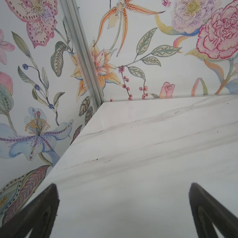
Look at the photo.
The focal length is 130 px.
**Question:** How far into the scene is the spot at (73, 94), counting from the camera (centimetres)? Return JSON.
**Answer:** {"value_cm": 45.6}

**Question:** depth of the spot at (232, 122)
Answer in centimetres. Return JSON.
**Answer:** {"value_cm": 28.9}

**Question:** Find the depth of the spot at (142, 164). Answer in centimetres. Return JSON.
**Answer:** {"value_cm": 25.8}

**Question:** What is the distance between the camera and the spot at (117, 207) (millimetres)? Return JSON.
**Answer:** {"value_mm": 209}

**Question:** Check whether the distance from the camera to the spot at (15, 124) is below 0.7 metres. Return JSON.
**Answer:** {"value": true}

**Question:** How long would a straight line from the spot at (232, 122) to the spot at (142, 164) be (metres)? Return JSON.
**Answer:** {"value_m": 0.224}

